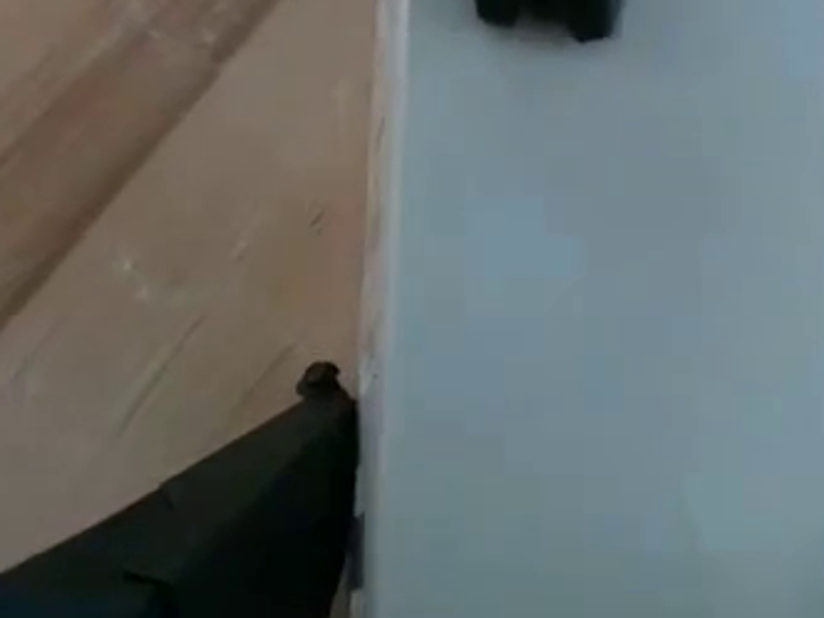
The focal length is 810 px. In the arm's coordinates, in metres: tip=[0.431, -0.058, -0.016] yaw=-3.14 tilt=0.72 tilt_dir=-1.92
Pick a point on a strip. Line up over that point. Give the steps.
Strip: pixel (629, 336)
Spot straight below the gripper: (584, 433)
Offset right in the image: about -0.010 m (measured in the arm's xy plane; from this camera angle, the point appears right of the landing spot)
Offset up in the image: about 0.004 m
Image right, in the arm's axes = (cos(yaw), sin(yaw)) = (cos(-3.14), sin(-3.14)) = (-1.000, -0.002)
Image up, in the arm's axes = (-sin(yaw), cos(yaw)) = (0.002, -1.000)
Move = offset right * image right + offset up * image up = -0.010 * (-1.000, -0.002) + 0.004 * (0.002, -1.000) = (0.010, -0.004) m
New position = tip + move = (0.431, -0.058) + (0.010, -0.004) = (0.441, -0.062) m
Length of the move = sqrt(0.010^2 + (-0.004)^2) = 0.011 m
Lined up before the move (within 0.02 m)? 0.011 < 0.02, so yes
